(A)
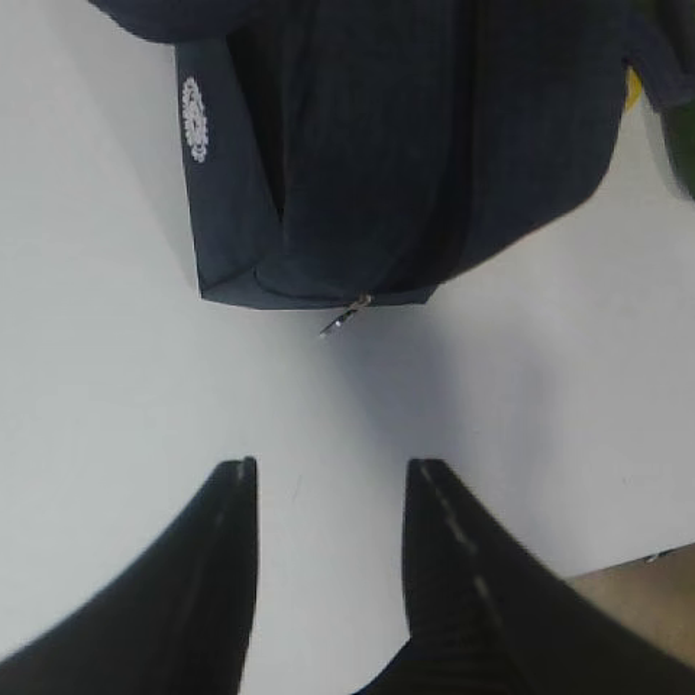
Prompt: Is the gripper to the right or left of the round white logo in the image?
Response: right

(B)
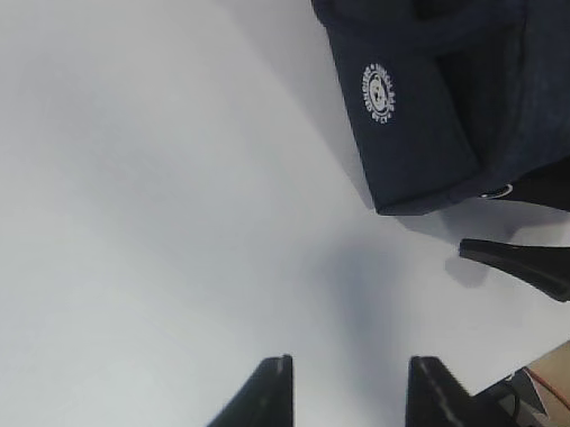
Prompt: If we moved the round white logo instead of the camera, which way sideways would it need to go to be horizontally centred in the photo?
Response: left

